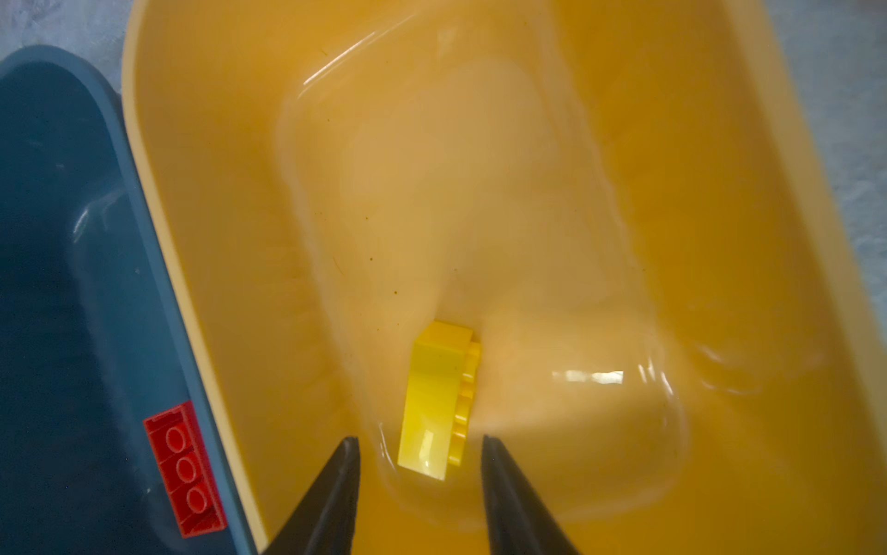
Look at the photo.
Input: In the picture, would the red studded plastic brick at (173, 432) be moved right or left to get to the yellow lego at (445, 361)? Answer in JSON.
Output: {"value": "right"}
Input: Based on the image, should the gripper go left or right to retreat from the yellow tub at (540, 172)? Answer in JSON.
Output: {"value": "left"}
Input: Looking from the red studded plastic brick at (173, 432) in the image, is the yellow tub at (540, 172) up or down? Answer in JSON.
Output: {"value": "up"}
